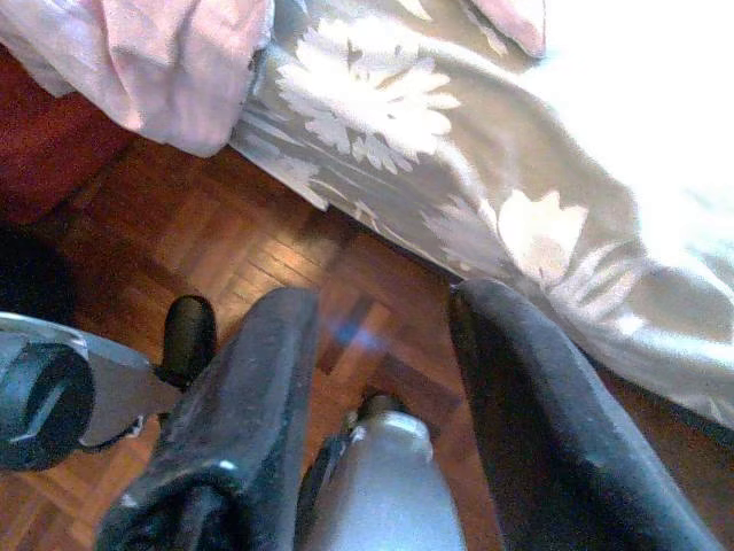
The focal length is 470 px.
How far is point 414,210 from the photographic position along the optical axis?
15.62 inches

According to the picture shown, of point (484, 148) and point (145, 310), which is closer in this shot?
point (484, 148)

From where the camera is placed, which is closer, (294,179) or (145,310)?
(294,179)

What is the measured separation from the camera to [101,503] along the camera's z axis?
68.2cm

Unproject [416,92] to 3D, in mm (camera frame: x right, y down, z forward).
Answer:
(33, -111, 283)

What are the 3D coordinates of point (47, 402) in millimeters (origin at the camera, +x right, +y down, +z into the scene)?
(-221, 92, 321)

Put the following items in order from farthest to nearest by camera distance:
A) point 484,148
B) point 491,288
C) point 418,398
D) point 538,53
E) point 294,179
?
point 418,398 > point 294,179 > point 484,148 > point 538,53 > point 491,288

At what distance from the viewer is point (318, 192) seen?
20.28 inches

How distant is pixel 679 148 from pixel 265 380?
27.1cm

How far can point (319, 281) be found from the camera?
68.8cm

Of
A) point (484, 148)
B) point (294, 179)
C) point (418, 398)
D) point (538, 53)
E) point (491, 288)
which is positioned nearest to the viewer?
point (491, 288)

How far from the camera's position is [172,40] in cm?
30.6

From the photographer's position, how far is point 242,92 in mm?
362

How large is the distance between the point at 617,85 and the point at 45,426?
1.374 ft

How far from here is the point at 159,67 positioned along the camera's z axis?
0.322m

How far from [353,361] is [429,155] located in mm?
432

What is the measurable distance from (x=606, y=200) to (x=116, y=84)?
34.8cm

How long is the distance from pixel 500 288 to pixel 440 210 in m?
0.286

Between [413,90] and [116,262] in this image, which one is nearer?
[413,90]

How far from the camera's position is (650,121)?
24.4 cm

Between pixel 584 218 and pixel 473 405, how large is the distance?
0.732 ft

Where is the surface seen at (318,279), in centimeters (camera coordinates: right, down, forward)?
(-6.7, 1.2, 68.9)

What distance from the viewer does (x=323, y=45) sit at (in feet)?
0.951
